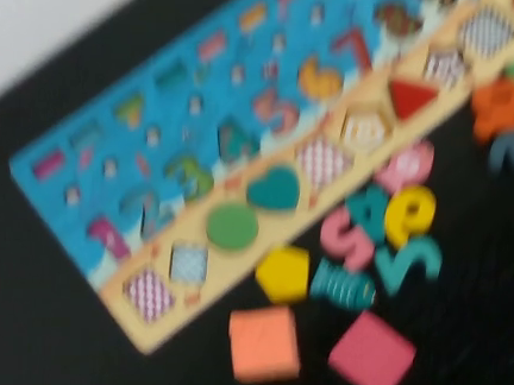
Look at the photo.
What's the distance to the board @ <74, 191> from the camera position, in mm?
518 millimeters.
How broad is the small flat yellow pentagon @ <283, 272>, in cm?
4 centimeters.
